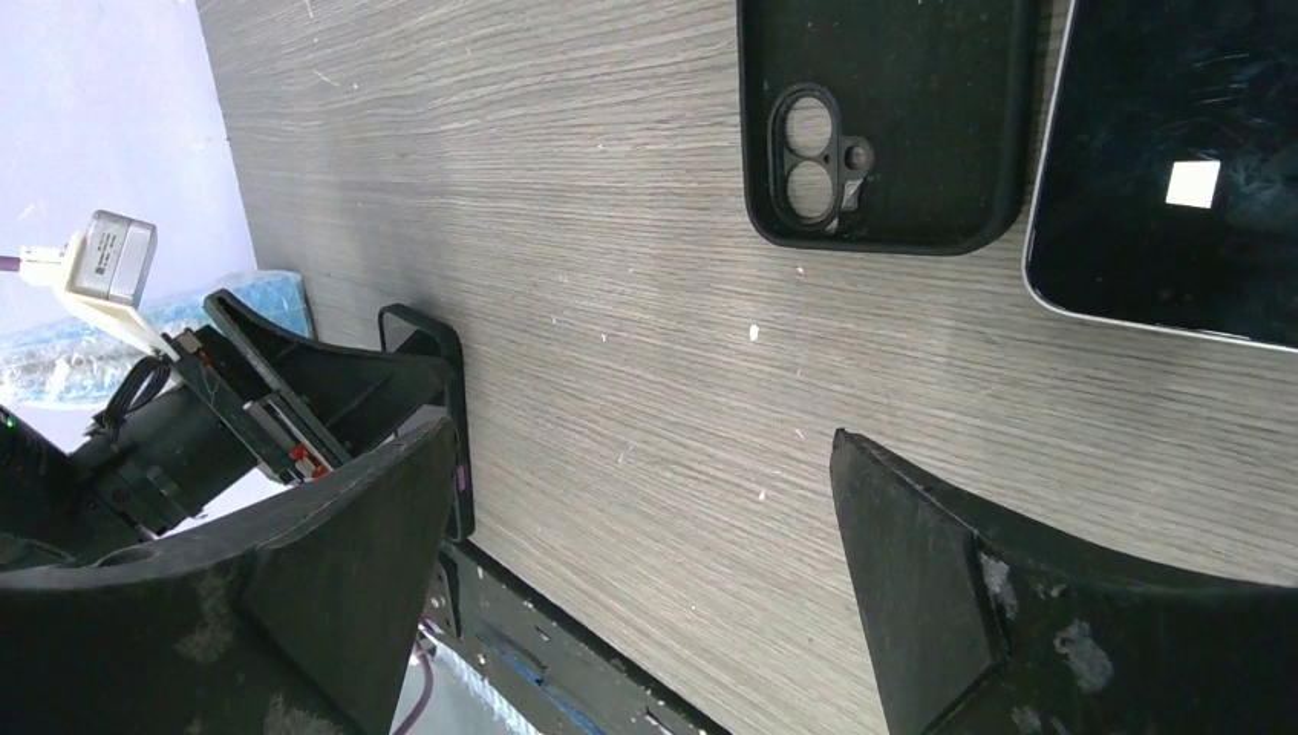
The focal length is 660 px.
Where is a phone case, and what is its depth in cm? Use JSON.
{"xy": [913, 68], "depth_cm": 16.3}
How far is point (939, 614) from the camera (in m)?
0.095
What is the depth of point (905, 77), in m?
0.165
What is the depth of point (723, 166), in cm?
21.9
